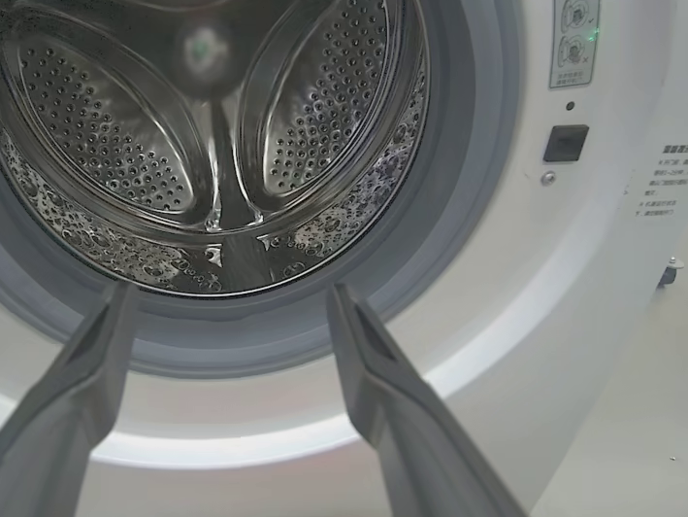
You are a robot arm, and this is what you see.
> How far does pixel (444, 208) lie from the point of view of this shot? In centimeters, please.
Seen from the camera, pixel (444, 208) lies at a depth of 31.7 cm.
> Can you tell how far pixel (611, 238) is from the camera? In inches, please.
In camera coordinates, pixel (611, 238) has a depth of 13.3 in.
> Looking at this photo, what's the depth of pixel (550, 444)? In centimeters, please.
Pixel (550, 444) appears at a camera distance of 45.1 cm.
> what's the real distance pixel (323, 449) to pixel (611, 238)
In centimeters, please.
distance from pixel (323, 449) to pixel (611, 238) is roughly 25.3 cm
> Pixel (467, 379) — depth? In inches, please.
In camera coordinates, pixel (467, 379) has a depth of 15.2 in.
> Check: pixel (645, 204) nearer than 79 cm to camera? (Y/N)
Y
